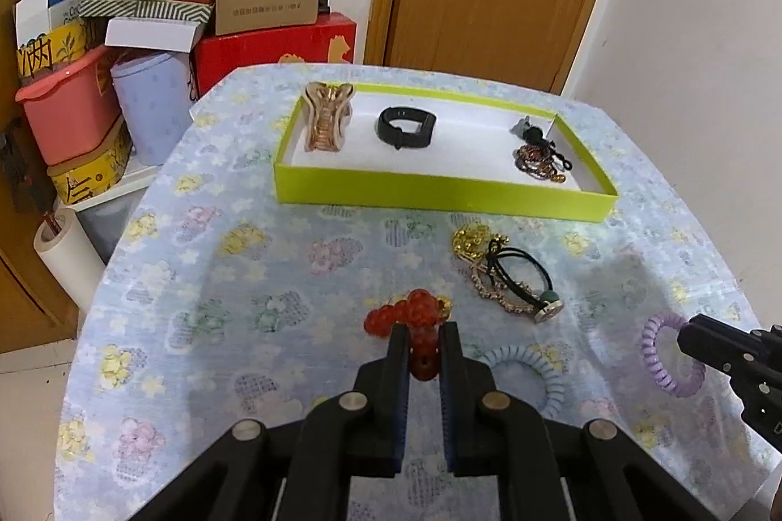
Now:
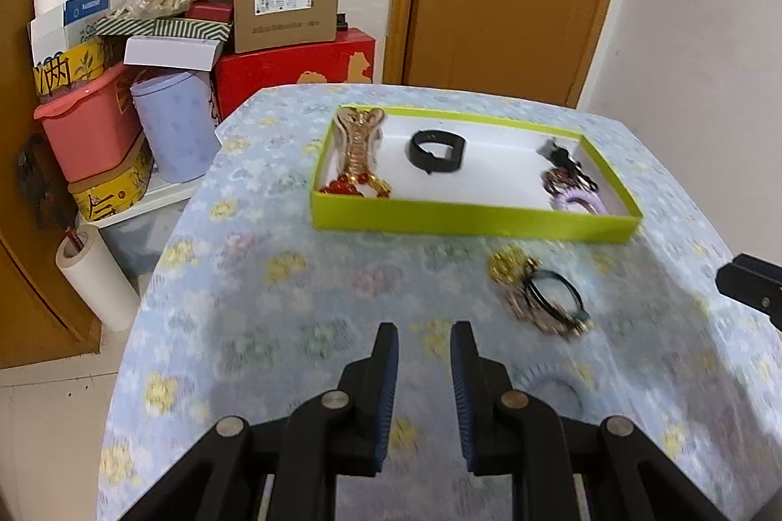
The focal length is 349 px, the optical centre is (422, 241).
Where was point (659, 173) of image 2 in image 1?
[639, 159]
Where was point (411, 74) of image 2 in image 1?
[392, 58]
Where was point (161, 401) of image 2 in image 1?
[115, 375]
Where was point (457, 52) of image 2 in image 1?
[439, 39]
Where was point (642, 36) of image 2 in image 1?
[629, 29]
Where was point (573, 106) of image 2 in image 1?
[557, 93]
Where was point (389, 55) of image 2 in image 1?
[370, 39]
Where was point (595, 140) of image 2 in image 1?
[572, 123]
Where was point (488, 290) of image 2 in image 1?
[450, 266]
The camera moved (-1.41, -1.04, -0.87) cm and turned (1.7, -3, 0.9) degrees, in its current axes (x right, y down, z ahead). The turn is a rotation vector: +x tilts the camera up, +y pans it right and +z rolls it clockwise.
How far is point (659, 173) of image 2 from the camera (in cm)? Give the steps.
Match in image 1: (639, 159)
Lens distortion: too large to triangulate
Depth: about 41.2 cm
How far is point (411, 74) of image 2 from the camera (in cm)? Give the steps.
Match in image 1: (392, 58)
Lens distortion: too large to triangulate
Depth: about 99.7 cm
